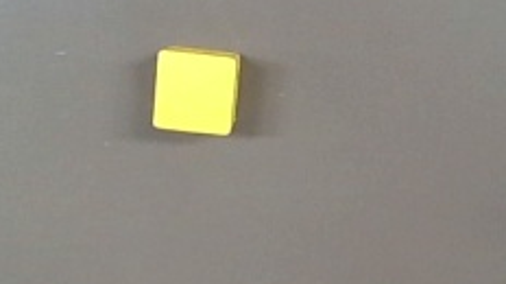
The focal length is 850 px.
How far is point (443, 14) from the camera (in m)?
0.566
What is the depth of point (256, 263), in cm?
60.6
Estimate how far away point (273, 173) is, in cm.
59.2
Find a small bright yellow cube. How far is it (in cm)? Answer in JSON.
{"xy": [197, 79], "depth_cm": 52.2}
